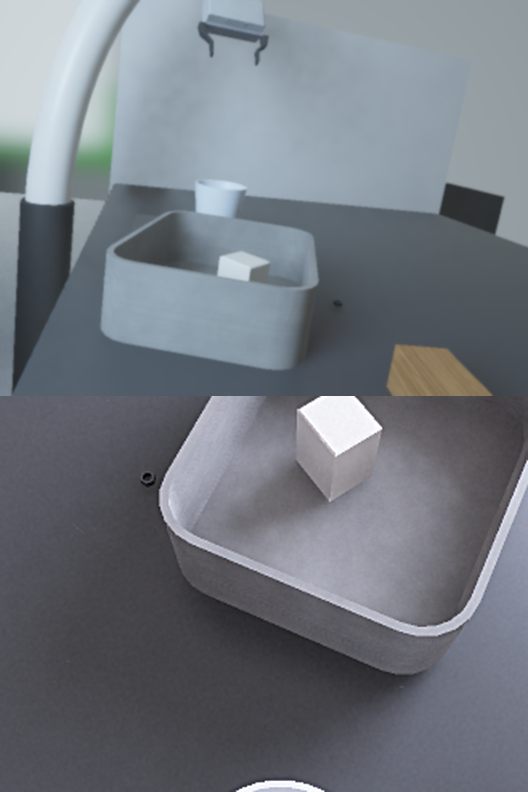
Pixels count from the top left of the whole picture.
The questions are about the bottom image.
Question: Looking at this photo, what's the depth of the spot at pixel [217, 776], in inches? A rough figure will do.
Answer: Depth: 17 inches.

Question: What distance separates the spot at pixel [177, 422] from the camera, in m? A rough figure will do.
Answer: That's 0.54 metres.

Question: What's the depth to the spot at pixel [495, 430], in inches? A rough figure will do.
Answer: About 21 inches from the camera.

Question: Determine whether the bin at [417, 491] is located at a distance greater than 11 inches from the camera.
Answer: Yes.

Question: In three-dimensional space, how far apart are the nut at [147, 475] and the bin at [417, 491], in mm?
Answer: roughly 196 millimetres

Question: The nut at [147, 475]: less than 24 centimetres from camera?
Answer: No.

